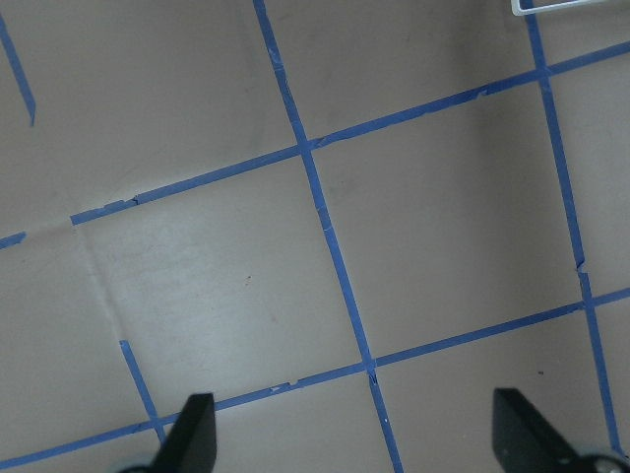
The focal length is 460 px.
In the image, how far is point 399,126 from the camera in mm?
447

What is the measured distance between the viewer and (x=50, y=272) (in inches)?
18.93

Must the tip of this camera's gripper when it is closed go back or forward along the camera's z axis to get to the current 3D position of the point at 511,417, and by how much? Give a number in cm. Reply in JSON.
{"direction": "back", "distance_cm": 2.9}

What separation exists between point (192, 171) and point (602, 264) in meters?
0.430

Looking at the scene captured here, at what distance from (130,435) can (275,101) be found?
400 mm

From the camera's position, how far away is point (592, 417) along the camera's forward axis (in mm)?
505

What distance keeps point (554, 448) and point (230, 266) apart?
396 millimetres

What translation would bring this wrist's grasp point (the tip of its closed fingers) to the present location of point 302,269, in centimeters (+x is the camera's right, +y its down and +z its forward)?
(-2.7, -2.3, 31.6)

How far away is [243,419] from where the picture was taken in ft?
1.675

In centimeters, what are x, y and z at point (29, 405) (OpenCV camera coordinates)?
(-32.3, 19.0, 51.1)

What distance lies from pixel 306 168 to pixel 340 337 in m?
0.182

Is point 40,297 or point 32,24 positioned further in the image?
point 40,297

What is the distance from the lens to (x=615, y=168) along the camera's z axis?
1.482ft

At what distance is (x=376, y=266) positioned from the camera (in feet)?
1.557

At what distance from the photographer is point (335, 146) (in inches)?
17.79

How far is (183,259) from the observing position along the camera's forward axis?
1.563ft

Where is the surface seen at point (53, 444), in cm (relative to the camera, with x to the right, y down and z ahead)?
(-30.1, 23.8, 52.0)

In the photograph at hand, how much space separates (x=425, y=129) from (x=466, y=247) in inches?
4.99

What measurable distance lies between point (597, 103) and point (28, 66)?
1.811 ft

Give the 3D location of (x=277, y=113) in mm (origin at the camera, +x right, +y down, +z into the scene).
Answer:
(-39, -120, 447)

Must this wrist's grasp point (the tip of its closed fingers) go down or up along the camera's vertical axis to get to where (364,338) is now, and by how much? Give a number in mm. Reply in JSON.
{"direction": "down", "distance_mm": 51}

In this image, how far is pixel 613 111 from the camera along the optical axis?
1.447 feet

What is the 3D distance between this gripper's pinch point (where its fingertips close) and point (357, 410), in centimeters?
37.3
